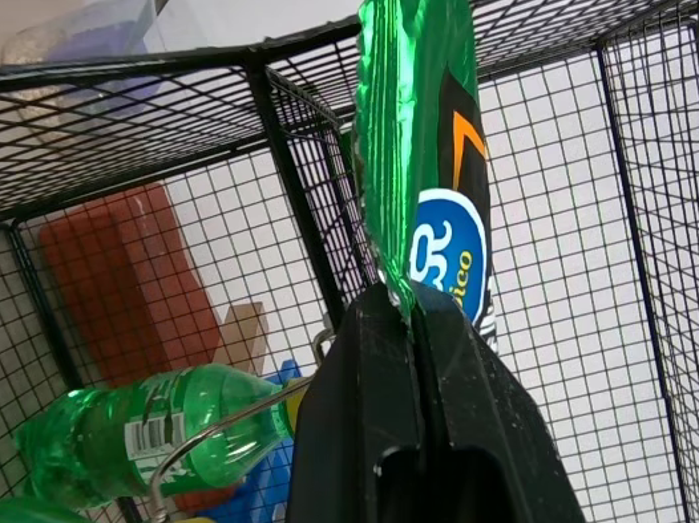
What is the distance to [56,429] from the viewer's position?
0.827 ft

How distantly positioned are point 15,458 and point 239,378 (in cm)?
12.3

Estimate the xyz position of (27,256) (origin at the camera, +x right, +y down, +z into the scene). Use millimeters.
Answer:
(-193, -3, 313)

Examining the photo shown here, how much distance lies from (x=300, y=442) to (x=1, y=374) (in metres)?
0.274

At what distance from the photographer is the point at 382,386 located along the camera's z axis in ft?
0.217

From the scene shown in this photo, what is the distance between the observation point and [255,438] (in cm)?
24.8

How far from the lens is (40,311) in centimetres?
30.9

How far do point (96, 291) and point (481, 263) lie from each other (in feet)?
0.902

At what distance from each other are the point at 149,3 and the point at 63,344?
0.226m

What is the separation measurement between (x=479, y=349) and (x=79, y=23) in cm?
39.6

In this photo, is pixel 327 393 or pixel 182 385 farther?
pixel 182 385

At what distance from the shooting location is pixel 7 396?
10.58 inches

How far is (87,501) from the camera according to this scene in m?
0.252

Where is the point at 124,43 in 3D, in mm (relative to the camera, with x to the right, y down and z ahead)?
(-148, -144, 347)

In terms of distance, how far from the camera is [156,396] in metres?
0.243

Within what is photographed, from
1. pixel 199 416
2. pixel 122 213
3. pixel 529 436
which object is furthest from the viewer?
pixel 122 213

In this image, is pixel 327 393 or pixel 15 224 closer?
pixel 327 393

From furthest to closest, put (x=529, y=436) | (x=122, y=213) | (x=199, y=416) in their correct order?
(x=122, y=213) → (x=199, y=416) → (x=529, y=436)

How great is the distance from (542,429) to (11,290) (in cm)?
31.5

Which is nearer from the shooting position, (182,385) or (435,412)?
(435,412)

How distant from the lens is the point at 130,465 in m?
0.240

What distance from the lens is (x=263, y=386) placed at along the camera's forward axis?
25.7cm

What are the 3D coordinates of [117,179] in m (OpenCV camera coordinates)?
(-0.135, -0.048, 0.308)
